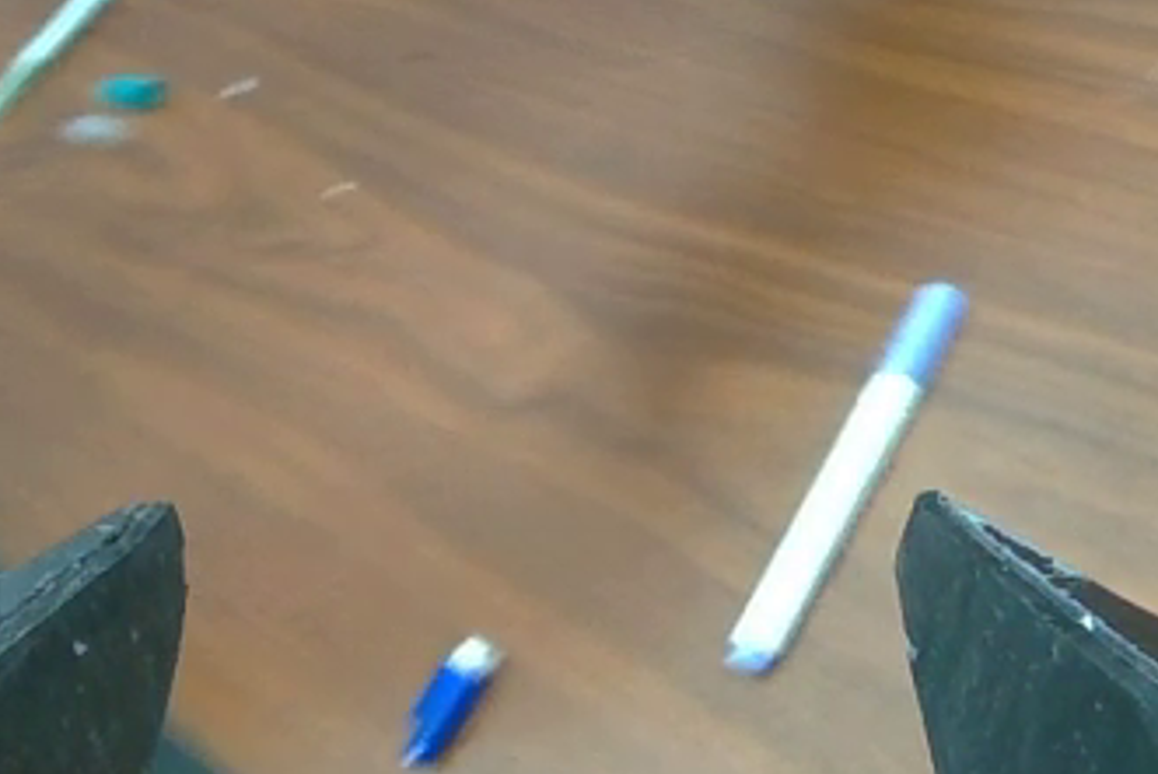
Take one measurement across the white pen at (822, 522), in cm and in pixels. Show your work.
Physical size ≈ 12.3 cm
Opposite edges: (744, 669), (950, 287)
Size in pixels = √((950 − 744)² + (669 − 287)²) = 434 px
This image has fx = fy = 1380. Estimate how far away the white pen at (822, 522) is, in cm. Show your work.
Depth = focal length × physical size / size in pixels = 1380 × 12.3 / 434 = 39.1 cm
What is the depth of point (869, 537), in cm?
38.6
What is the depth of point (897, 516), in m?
0.39
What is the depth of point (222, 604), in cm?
48.3
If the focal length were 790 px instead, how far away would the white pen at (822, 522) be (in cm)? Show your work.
Depth = focal length × physical size / size in pixels = 790 × 12.3 / 434 = 22.4 cm
